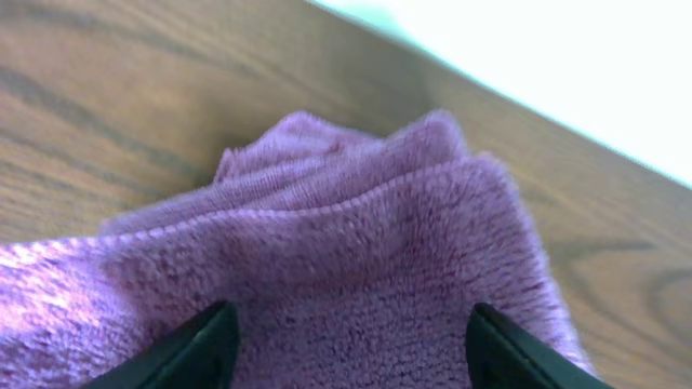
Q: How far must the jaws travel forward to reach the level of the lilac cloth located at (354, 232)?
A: about 34 millimeters
